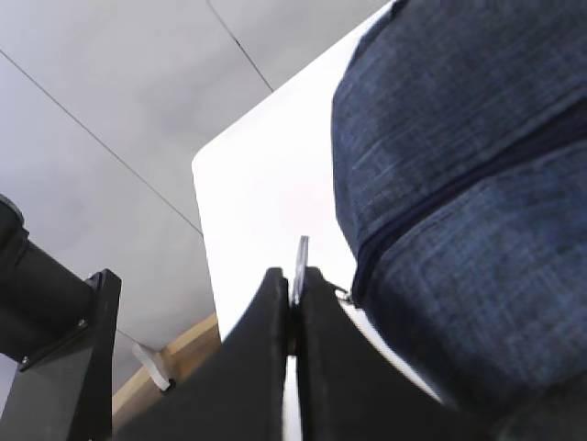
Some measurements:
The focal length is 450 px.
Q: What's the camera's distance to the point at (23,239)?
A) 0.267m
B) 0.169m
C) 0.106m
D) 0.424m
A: D) 0.424m
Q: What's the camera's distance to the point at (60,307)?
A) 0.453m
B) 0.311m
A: A) 0.453m
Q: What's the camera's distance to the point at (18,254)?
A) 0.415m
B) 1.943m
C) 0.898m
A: A) 0.415m
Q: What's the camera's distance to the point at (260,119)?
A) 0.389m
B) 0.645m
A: B) 0.645m
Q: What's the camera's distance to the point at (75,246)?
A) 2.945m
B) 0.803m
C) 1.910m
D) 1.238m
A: D) 1.238m
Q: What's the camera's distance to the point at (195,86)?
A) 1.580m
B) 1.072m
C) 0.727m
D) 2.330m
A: B) 1.072m
